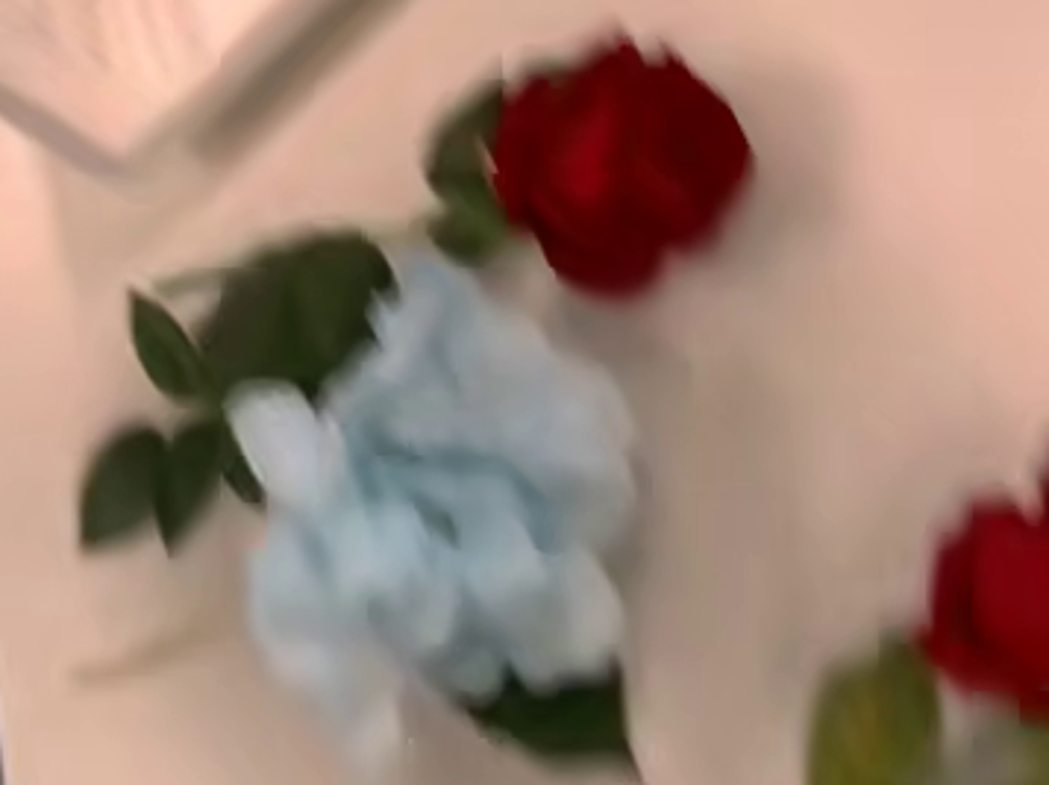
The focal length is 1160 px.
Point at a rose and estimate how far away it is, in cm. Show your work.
Pixel: (609, 166)
Edge pixels: (524, 229), (709, 88)
Span in the image = √((709 - 524)² + (229 - 88)²) = 233 px
True span ≈ 7.6 cm
Distance from the camera = focal length × true span / span in the image = 1160 × 7.6 / 233 = 37.8 cm
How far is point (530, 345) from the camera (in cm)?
34.6
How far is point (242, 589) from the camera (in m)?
0.460
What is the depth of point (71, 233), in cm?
63.5
